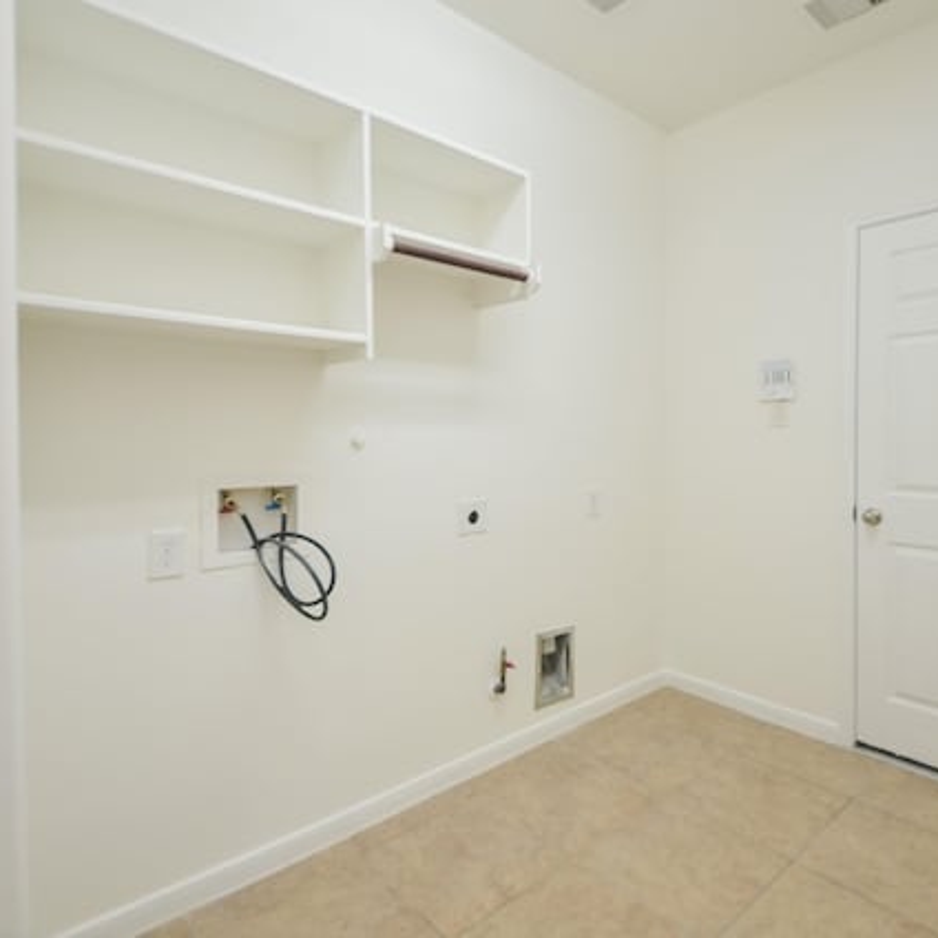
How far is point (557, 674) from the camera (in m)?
2.73
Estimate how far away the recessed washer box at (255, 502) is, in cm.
180.2
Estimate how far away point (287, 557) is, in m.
1.85
